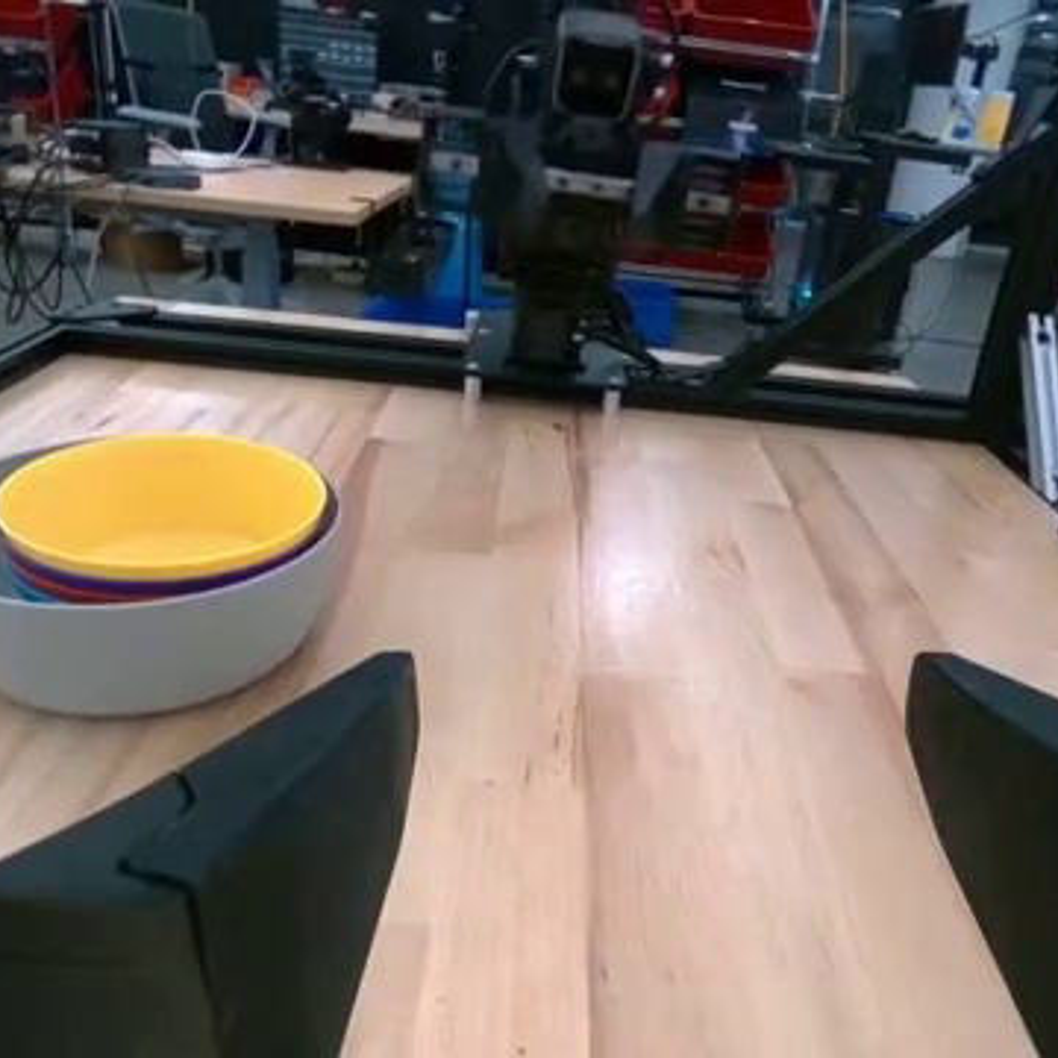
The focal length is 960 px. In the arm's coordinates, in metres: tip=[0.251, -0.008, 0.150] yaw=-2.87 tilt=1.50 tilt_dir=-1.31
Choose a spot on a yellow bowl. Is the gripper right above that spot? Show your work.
Yellow bowl: at (166, 506)
Going straight down, the gripper lands: below the image
Error right in the image ≈ -0.192 m
Error up in the image ≈ 0.317 m
Image right, in the arm's axes = (cos(yaw), sin(yaw)) = (cos(-2.87), sin(-2.87)) = (-0.963, -0.268)
Image up, in the arm's axes = (-sin(yaw), cos(yaw)) = (0.268, -0.963)
Move = error right × image right + error up × image up = -0.192 × (-0.963, -0.268) + 0.317 × (0.268, -0.963) = (0.270, -0.254) m
Goal = tip + move = (0.251, -0.008) + (0.270, -0.254) = (0.521, -0.262) m
Length of the move = √(0.270² + (-0.254)²) = 0.371 m
Lined up (within 0.02 m)? 0.371 ≥ 0.02, so no
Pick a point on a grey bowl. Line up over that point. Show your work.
Grey bowl: at (104, 639)
Going straight down, the gripper lands: below the image
Error right in the image ≈ -0.169 m
Error up in the image ≈ 0.204 m
Image right, in the arm's axes = (cos(yaw), sin(yaw)) = (cos(-2.87), sin(-2.87)) = (-0.963, -0.268)
Image up, in the arm's axes = (-sin(yaw), cos(yaw)) = (0.268, -0.963)
Move = error right × image right + error up × image up = -0.169 × (-0.963, -0.268) + 0.204 × (0.268, -0.963) = (0.217, -0.151) m
Goal = tip + move = (0.251, -0.008) + (0.217, -0.151) = (0.468, -0.159) m
Length of the move = √(0.217² + (-0.151)²) = 0.264 m
Lined up to begin with (within 0.02 m)? 0.264 ≥ 0.02, so no
